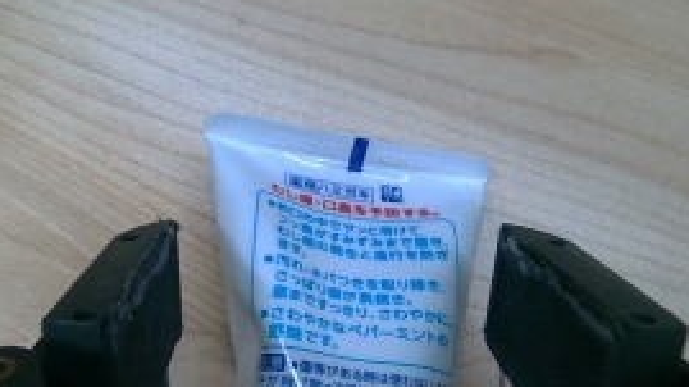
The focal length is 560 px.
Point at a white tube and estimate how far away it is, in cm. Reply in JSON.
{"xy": [339, 360], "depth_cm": 9.3}
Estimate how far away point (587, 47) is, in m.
0.14
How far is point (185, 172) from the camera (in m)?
0.13
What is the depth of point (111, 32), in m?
0.14
